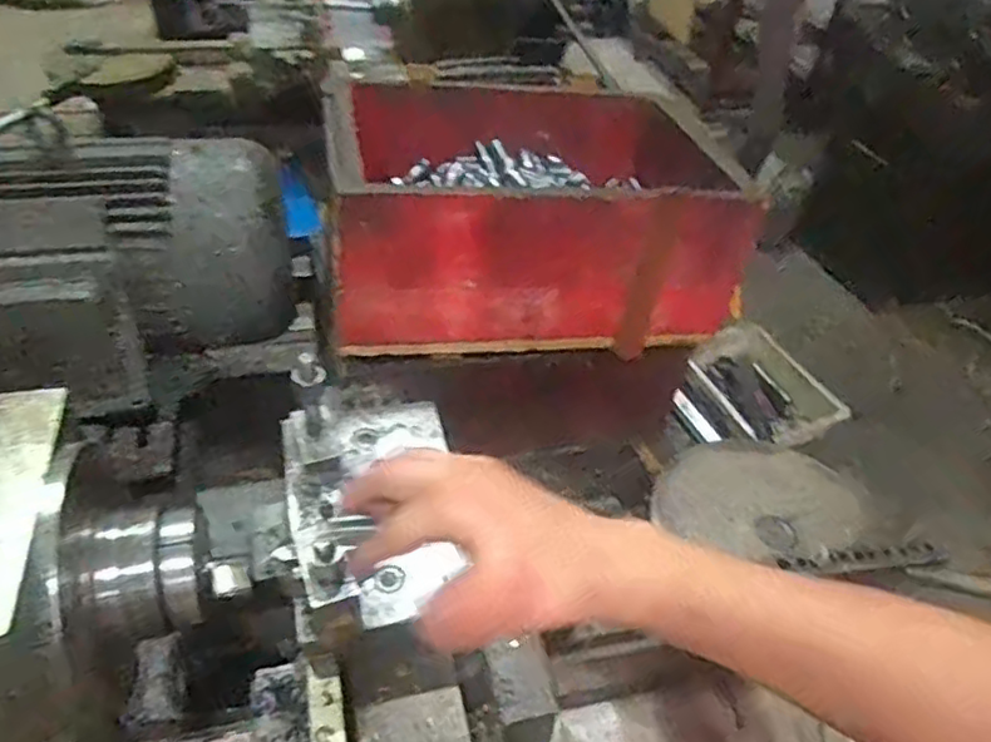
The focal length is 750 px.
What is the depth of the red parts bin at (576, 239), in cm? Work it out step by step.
Edge pixels: (330, 208), (765, 208)
True span ≈ 41.4 cm
Span in the image = 765 - 330 = 435 px
Depth = focal length * true span / span in the image = 750 * 41.4 / 435 = 71.4 cm
